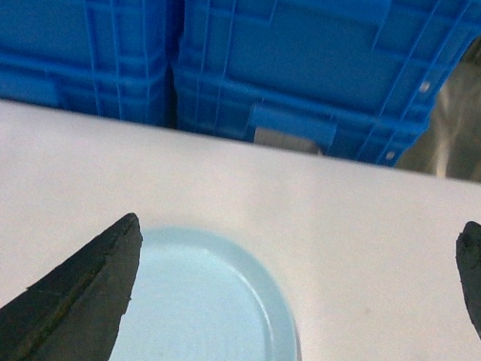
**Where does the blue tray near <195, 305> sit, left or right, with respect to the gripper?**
left

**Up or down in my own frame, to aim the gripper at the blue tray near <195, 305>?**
down

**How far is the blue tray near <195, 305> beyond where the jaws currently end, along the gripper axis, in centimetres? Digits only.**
11.6

